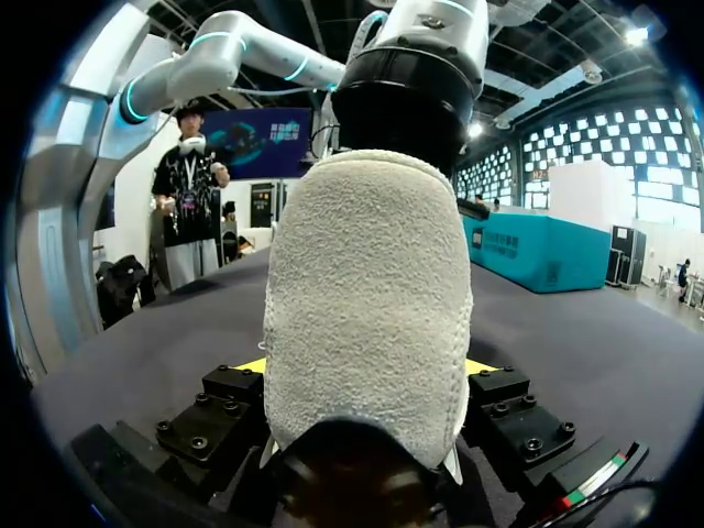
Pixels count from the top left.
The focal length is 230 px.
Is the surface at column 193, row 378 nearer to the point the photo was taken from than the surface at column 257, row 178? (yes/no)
yes

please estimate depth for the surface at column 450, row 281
around 0.061 meters

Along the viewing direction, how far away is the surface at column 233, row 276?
around 0.396 meters

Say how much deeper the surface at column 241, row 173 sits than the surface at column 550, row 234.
around 1.210 meters

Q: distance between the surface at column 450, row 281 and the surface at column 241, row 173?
around 1.938 meters

